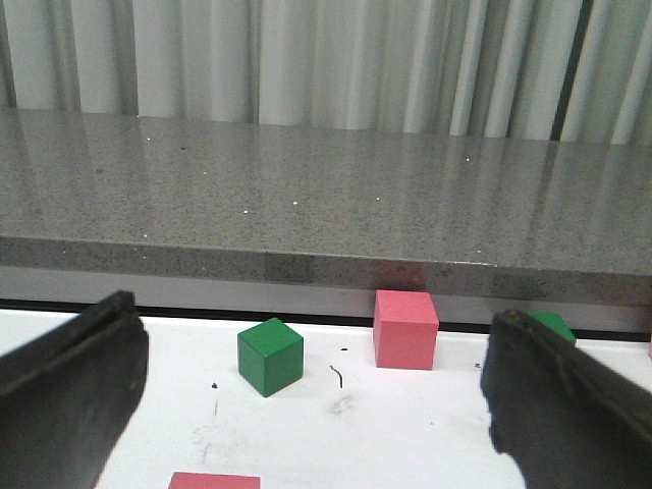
Q: From where this photo was taken, how far away is the surface at (12, 256)?
A: 57.7 cm
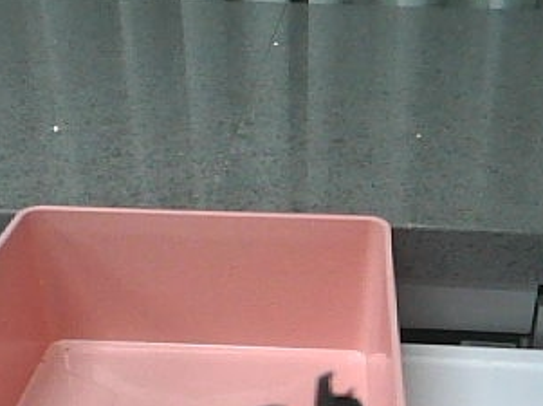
Q: From where this photo was taken, how far away is the surface at (446, 197)?
A: 62.4 cm
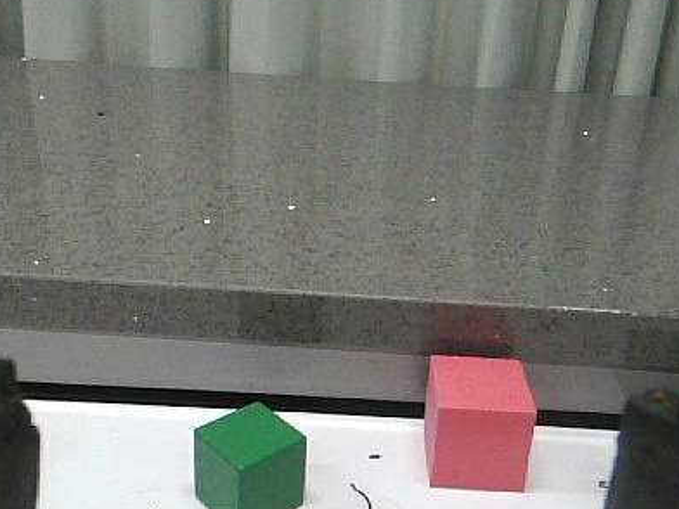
Q: From where this photo was taken, how far away is the surface at (544, 386)?
A: 59.3 cm
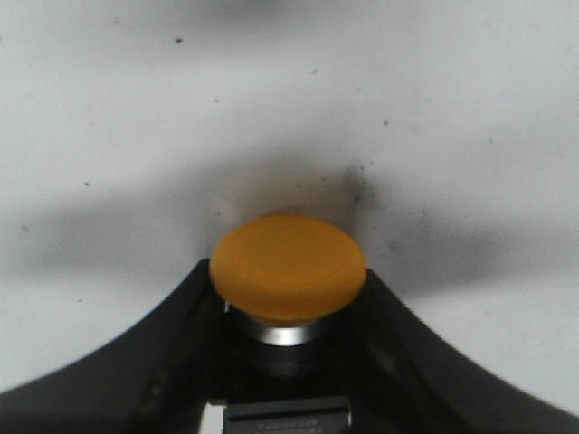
Q: From where this photo was taken, how far away is the surface at (61, 344)?
A: 13.9 cm
